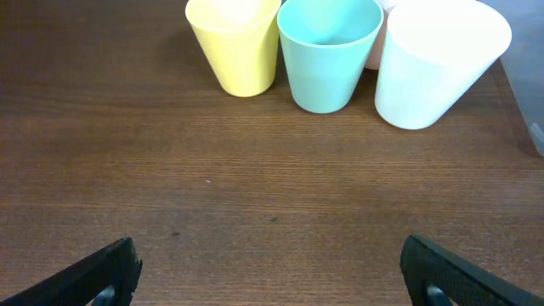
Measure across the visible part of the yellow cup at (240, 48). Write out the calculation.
Actual span ~ 6.4 cm
Edge pixels: (201, 48), (277, 48)
Span in the image = 277 - 201 = 76 px
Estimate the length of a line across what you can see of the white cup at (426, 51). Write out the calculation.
Actual span ~ 7.6 cm
Edge pixels: (389, 15), (466, 90)
Span in the image = sqrt((466 - 389)**2 + (90 - 15)**2) = 107 px
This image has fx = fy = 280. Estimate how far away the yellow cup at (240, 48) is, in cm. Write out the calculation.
Distance from the camera = focal length * actual span / span in the image = 280 * 6.4 / 76 = 23.6 cm
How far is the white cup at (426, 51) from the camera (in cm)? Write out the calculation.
Distance from the camera = focal length * actual span / span in the image = 280 * 7.6 / 107 = 19.9 cm
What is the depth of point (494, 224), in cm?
19.7
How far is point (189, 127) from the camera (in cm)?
26.7
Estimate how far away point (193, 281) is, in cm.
19.4
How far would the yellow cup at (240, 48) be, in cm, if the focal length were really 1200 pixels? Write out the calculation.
Distance from the camera = focal length * actual span / span in the image = 1200 * 6.4 / 76 = 101.1 cm
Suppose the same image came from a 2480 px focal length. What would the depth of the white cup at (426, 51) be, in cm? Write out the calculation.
Distance from the camera = focal length * actual span / span in the image = 2480 * 7.6 / 107 = 176.1 cm
